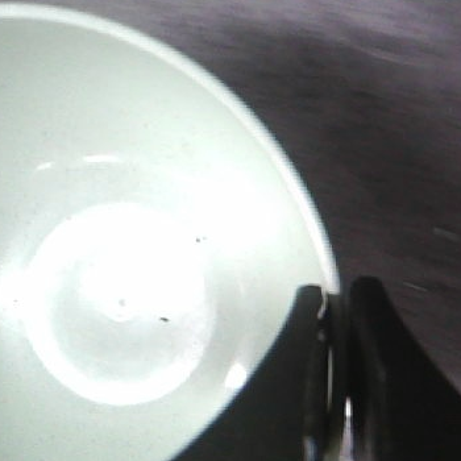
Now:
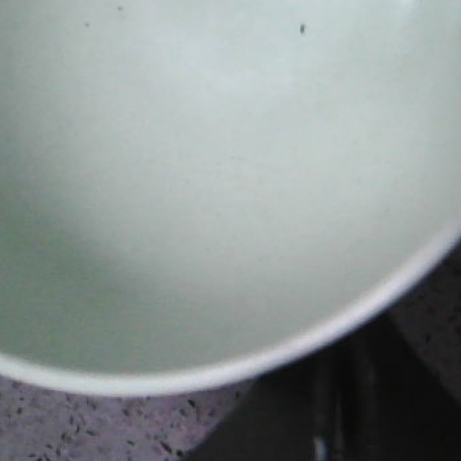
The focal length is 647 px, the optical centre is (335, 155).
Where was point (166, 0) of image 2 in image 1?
out of view
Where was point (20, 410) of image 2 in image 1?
out of view
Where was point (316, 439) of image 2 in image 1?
on the gripper
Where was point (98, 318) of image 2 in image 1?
out of view
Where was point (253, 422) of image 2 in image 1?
on the gripper
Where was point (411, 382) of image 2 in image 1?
on the gripper
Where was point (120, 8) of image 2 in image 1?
out of view
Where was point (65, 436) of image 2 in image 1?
out of view
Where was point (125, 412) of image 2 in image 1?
out of view
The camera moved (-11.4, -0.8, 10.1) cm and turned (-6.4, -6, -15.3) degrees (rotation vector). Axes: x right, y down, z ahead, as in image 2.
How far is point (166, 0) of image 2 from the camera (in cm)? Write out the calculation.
In image 1: out of view, so can't triangulate
Depth by eye: about 14.5 cm
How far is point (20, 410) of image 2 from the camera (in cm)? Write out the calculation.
In image 1: out of view, so can't triangulate
Depth by eye: about 15.7 cm
